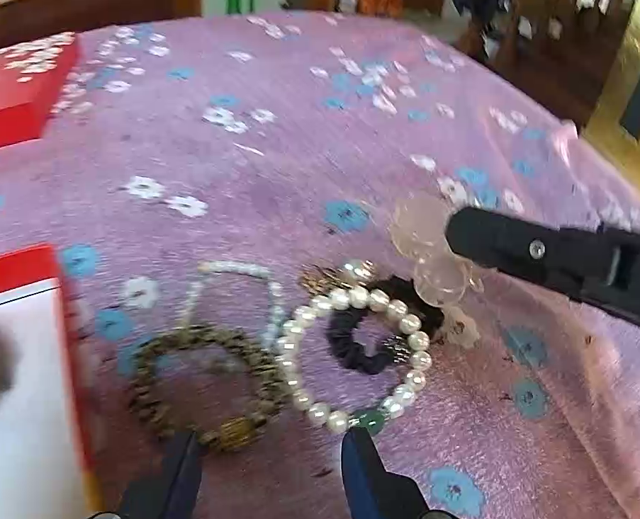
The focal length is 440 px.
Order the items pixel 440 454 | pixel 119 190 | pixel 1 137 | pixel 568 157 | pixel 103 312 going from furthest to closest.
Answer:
pixel 568 157 → pixel 1 137 → pixel 119 190 → pixel 103 312 → pixel 440 454

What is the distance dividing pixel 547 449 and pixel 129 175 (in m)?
0.291

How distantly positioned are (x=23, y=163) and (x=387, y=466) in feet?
1.046

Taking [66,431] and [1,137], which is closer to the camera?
[66,431]

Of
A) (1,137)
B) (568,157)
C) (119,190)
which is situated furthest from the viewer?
(568,157)

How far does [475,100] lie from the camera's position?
1.487 ft

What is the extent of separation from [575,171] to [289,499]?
39.8 cm

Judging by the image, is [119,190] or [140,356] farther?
[119,190]

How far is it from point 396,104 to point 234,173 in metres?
0.201

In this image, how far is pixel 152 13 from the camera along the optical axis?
0.648 m

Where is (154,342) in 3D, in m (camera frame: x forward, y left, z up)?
(0.178, 0.072, -0.035)

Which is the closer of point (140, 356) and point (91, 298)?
point (140, 356)

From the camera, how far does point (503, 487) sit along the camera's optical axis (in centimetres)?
15.5

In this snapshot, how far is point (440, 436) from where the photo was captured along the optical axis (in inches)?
6.68

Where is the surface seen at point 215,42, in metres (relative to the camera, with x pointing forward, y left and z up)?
(0.484, 0.120, 0.274)

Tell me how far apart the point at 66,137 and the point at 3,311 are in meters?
0.183

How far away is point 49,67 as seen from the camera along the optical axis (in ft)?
1.095

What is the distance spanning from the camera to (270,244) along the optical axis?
0.236 metres

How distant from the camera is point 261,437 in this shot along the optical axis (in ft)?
0.518

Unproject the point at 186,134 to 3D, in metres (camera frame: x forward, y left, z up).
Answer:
(0.312, 0.099, 0.098)

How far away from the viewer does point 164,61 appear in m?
0.428

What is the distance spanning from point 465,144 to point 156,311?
294mm

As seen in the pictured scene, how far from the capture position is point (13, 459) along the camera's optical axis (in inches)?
4.98
